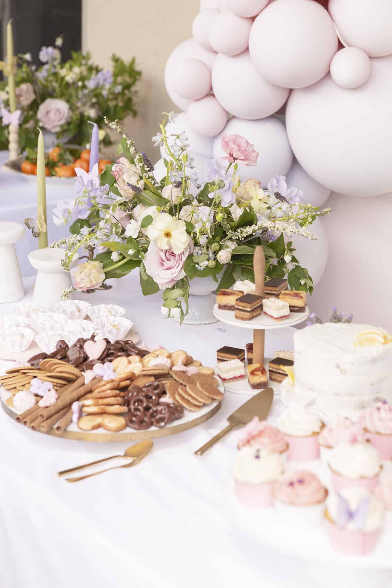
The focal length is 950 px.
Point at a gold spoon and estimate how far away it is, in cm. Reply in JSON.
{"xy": [126, 454], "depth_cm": 154.5}
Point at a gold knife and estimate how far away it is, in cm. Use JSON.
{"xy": [244, 416], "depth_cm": 162.1}
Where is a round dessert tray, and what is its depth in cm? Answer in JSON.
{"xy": [260, 319], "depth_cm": 169.9}
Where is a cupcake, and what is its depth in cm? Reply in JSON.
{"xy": [353, 521], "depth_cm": 123.1}
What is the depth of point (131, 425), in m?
1.55
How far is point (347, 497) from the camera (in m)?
1.25
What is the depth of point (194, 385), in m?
1.66
